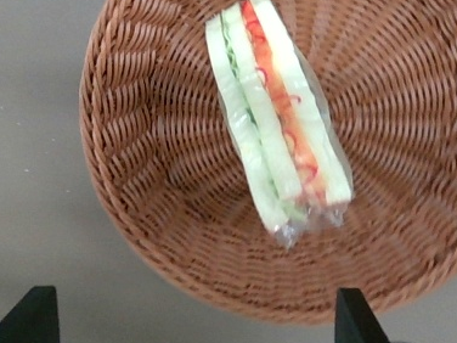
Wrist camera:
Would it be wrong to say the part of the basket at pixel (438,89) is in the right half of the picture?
no

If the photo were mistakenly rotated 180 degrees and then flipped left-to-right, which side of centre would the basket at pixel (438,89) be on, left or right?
right

